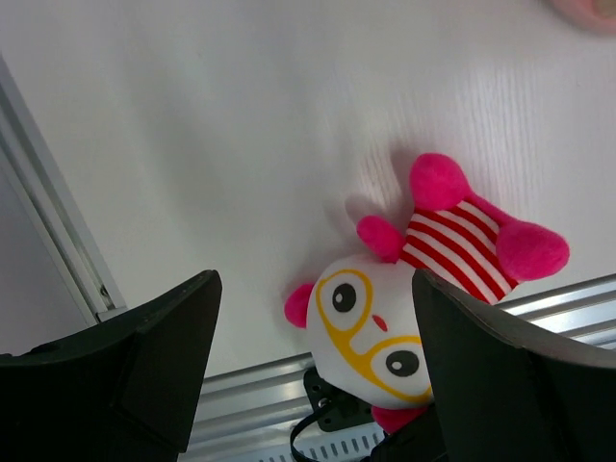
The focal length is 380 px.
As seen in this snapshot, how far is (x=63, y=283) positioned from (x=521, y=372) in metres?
0.37

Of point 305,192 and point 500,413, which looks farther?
point 305,192

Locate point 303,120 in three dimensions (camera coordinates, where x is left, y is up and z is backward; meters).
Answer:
(0.007, 0.082, -0.279)

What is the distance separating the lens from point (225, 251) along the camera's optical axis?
1.021ft

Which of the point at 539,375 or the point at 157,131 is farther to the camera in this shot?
the point at 157,131

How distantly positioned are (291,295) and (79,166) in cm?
19.4

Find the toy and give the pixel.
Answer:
(385, 300)

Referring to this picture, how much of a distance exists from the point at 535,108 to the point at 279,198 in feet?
0.67

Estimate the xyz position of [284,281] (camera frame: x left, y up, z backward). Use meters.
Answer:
(0.024, -0.042, -0.321)

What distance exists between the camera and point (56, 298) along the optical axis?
1.088 feet

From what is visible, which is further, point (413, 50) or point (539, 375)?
point (413, 50)

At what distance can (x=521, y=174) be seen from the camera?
0.29m

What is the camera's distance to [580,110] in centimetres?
27.9

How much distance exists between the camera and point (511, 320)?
9.2cm

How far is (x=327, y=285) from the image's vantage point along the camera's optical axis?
277mm

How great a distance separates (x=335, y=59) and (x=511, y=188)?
6.71 inches

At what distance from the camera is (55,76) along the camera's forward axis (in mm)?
267

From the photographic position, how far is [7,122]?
280mm
